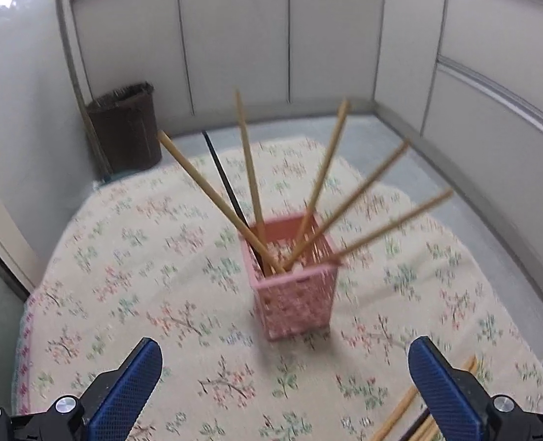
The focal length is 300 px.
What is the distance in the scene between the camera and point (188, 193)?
472 mm

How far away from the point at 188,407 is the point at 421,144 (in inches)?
45.27

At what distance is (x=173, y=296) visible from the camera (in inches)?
13.34

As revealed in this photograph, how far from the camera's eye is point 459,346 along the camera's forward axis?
26.7 cm

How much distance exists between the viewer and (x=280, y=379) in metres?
0.26

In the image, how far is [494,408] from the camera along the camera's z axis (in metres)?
0.05

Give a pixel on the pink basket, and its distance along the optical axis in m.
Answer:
[295,302], 0.258 m

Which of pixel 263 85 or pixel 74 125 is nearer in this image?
pixel 74 125

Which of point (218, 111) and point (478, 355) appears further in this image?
point (218, 111)

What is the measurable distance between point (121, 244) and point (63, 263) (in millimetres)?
108

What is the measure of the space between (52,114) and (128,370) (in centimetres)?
94.5

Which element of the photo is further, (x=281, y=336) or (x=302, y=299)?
(x=281, y=336)

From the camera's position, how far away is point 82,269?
0.37 metres

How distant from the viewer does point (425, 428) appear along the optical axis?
20.5cm

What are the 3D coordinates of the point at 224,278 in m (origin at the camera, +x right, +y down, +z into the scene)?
(-0.056, 0.069, 0.358)

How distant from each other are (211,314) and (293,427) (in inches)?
6.00

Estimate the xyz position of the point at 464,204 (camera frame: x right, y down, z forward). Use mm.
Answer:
(636, -73, 864)

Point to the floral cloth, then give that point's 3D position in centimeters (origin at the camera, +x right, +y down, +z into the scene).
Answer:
(169, 250), at (-13.5, 3.7, 38.7)

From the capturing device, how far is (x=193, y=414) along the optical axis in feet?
0.78
